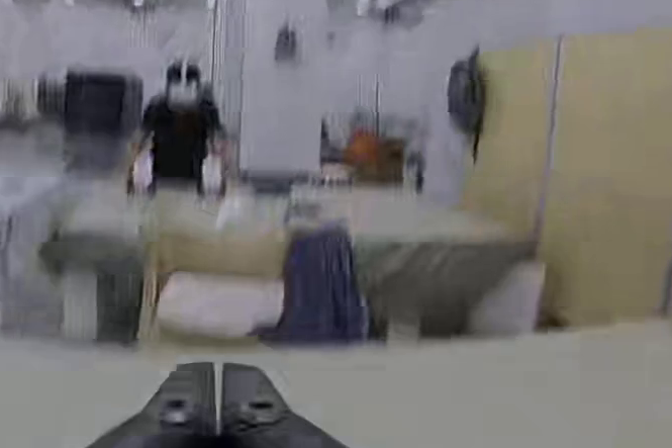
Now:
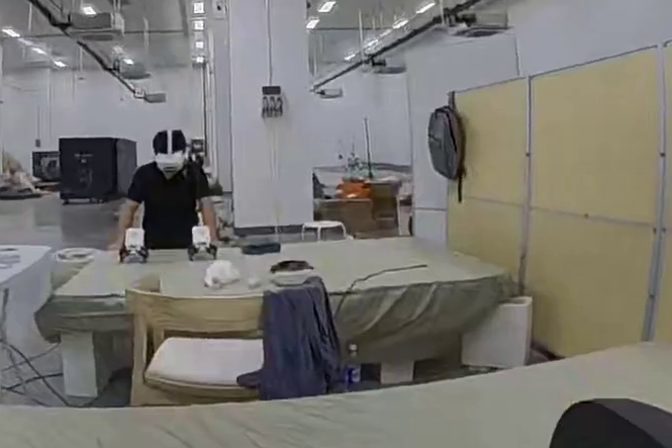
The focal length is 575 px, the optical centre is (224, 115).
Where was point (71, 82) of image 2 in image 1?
[81, 13]
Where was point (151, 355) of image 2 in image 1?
[159, 294]
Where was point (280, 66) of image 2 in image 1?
[296, 9]
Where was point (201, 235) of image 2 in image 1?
[211, 174]
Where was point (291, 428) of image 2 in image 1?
[312, 380]
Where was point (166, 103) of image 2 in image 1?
[176, 40]
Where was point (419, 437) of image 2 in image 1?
[447, 398]
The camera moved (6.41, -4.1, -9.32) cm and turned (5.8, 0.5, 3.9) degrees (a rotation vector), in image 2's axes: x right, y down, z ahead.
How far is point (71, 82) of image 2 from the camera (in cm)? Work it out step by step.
In image 1: (81, 13)
Lens distortion: small
With the camera's turn undone = (81, 13) rotated by (-5.8, -0.5, -3.9) degrees = (73, 82)
Disparity in x = 73 - 71 = 2 px, too small to triangulate
Depth by eye ≈ 907.6 cm
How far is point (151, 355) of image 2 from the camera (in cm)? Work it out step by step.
In image 1: (159, 294)
Lens distortion: too large to triangulate
Depth by eye ≈ 165.8 cm
